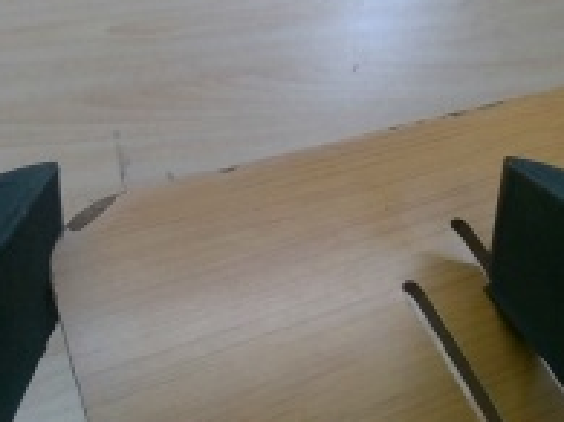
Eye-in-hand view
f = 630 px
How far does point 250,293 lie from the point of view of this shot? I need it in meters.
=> approximately 0.092m
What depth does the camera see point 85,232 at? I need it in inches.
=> approximately 3.6in
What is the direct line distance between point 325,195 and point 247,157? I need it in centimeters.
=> approximately 19.8cm
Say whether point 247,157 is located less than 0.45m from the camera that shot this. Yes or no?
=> yes
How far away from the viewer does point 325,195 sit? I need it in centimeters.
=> approximately 10.2cm
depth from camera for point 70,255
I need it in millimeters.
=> approximately 89mm
